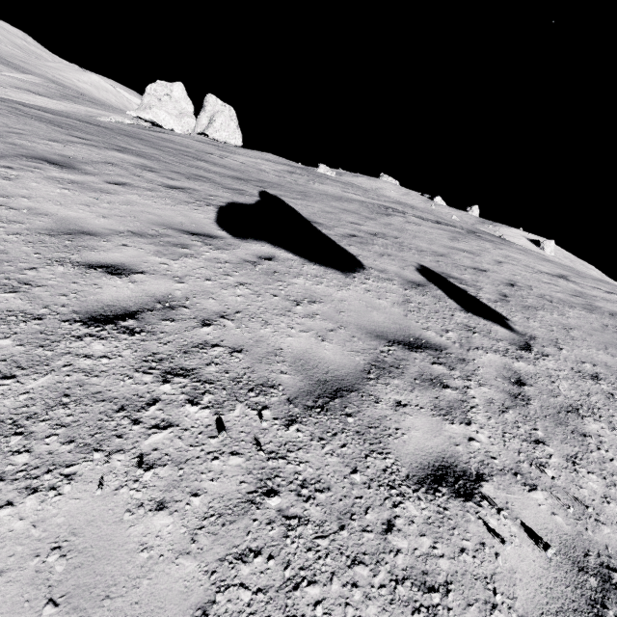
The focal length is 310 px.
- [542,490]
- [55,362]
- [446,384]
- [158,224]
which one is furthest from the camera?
[158,224]

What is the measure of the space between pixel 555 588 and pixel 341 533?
1.39 metres

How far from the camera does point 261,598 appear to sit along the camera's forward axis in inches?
59.2

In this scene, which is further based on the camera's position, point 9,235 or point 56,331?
point 9,235

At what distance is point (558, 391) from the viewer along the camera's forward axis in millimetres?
4062

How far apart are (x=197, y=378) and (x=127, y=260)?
7.55 feet

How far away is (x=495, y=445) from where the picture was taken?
2.87 m

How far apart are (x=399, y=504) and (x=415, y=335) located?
2611mm

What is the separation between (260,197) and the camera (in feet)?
32.9

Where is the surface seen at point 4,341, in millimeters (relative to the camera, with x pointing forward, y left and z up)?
(2393, 2359, -258)

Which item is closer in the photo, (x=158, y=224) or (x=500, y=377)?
(x=500, y=377)

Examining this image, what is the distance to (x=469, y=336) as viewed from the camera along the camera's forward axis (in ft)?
15.8

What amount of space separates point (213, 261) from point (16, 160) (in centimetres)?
522

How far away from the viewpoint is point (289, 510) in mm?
1889

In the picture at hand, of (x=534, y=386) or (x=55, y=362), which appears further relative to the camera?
(x=534, y=386)

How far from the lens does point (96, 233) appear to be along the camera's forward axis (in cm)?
440

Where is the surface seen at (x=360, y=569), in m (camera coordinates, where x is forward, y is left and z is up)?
(1.72, -0.29, -1.45)

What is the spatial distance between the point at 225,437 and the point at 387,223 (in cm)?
1155

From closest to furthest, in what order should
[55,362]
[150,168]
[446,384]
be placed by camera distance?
[55,362] → [446,384] → [150,168]

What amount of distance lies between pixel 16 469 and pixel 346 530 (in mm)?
1897

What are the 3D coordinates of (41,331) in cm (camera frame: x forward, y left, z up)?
(259, 223, -19)

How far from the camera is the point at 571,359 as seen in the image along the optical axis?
512 cm

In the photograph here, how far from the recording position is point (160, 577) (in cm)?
147
